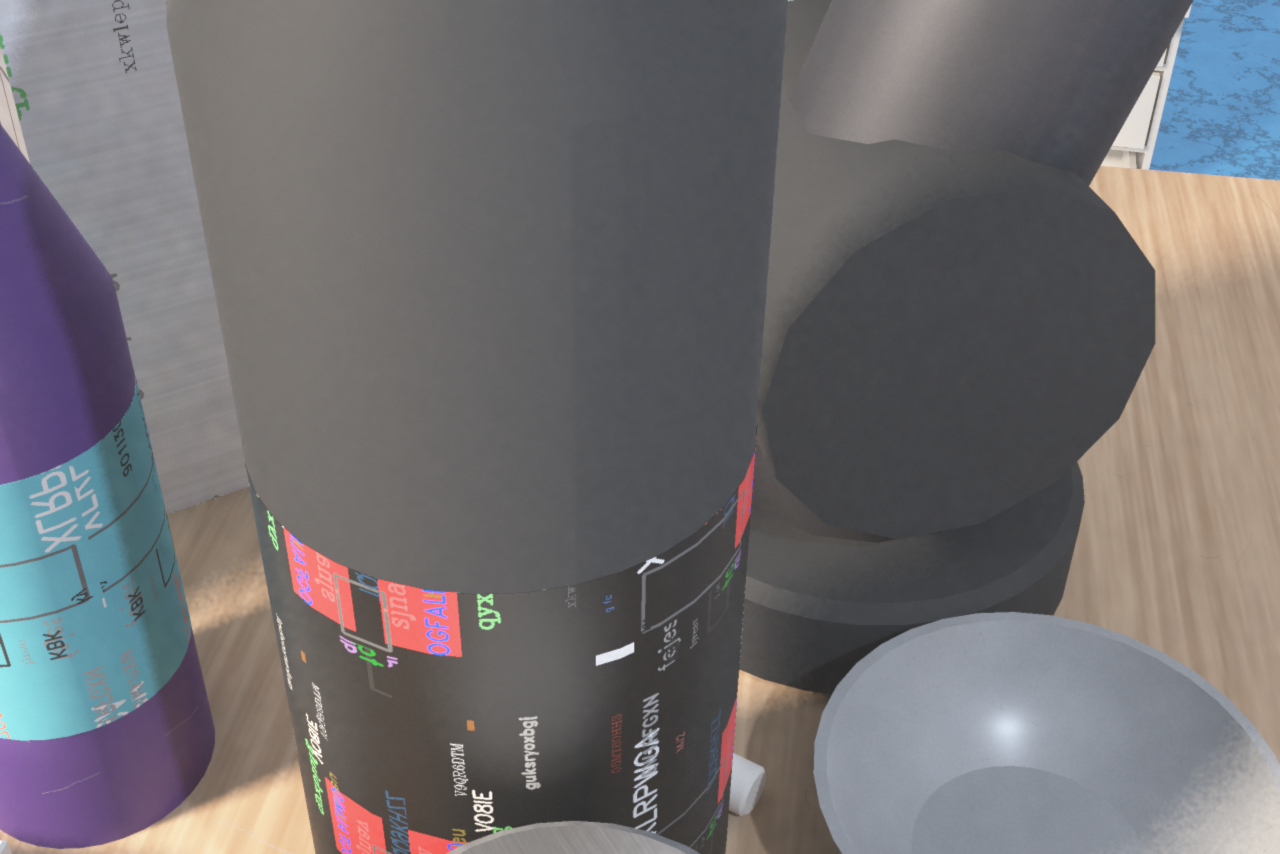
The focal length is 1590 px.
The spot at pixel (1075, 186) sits 36 centimeters from the camera.
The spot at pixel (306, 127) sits 20 centimeters from the camera.
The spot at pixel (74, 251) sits 32 centimeters from the camera.
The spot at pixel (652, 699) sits 27 centimeters from the camera.
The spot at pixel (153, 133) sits 42 centimeters from the camera.
